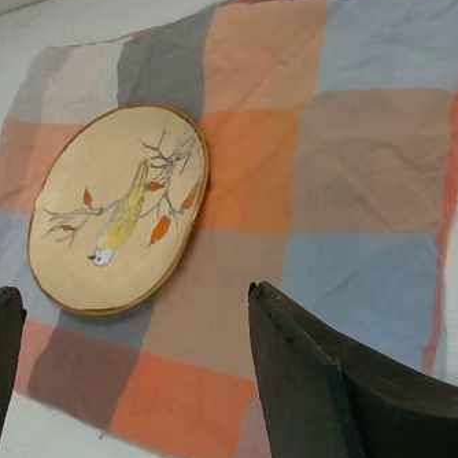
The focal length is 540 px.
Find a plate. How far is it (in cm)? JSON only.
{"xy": [121, 194], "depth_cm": 49.1}
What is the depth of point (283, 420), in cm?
11.0
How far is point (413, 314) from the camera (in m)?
0.31
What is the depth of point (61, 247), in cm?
50.9
